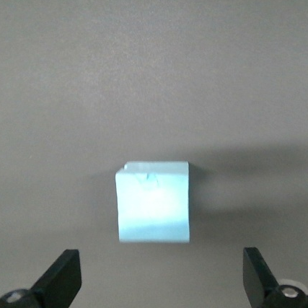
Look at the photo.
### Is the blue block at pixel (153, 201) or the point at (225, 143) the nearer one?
Looks like the blue block at pixel (153, 201).

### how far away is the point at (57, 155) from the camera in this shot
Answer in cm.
Its depth is about 29.5cm.

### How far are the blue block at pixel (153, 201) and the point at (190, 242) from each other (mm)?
~87mm

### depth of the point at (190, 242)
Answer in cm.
About 29.2cm.

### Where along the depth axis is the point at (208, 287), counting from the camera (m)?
0.297m from the camera.

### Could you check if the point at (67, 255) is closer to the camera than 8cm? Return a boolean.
false

